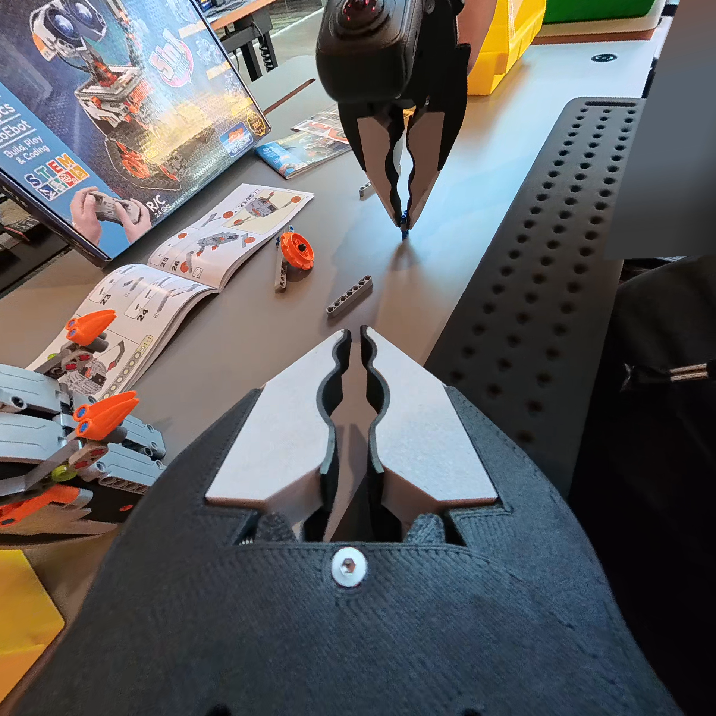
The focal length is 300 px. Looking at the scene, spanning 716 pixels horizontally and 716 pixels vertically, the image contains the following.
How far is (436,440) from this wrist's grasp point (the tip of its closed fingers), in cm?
8.6

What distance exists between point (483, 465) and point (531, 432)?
12.4cm

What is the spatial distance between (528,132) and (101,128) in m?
0.505

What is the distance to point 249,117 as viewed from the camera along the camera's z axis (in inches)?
17.34

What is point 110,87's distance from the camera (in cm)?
32.4

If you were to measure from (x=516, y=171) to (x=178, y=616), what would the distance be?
44.9 cm

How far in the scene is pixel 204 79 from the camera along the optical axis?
391mm

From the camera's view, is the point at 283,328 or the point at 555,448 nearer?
the point at 555,448

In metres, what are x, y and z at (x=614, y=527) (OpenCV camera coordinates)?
(0.153, 0.101, 0.179)

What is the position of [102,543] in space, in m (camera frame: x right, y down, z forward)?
(-0.165, 0.120, 0.194)

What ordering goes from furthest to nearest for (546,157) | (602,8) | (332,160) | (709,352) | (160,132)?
(602,8) → (332,160) → (160,132) → (546,157) → (709,352)

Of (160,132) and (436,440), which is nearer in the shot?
(436,440)

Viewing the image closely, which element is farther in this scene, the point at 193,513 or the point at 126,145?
the point at 126,145

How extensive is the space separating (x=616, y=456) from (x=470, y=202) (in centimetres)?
27.7

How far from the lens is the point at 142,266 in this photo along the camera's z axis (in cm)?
33.8

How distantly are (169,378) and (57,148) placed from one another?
10.47 inches

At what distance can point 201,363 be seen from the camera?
265mm

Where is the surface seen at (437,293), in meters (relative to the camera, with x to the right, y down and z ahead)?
(0.071, -0.058, 0.267)

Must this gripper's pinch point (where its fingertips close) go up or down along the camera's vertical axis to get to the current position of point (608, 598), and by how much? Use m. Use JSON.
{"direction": "down", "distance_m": 0.054}

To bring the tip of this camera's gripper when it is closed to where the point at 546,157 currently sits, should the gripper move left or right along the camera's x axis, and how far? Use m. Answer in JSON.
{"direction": "right", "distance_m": 0.200}

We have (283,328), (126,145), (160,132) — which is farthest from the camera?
(160,132)

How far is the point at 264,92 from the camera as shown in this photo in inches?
25.64

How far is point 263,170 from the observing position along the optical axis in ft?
1.475

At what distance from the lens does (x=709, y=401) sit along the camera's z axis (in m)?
0.159

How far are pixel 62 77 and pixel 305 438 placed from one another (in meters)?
0.463

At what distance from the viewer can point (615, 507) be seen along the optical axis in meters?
0.179

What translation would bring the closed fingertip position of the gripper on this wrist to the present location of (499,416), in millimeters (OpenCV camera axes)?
(85, 49, 27)
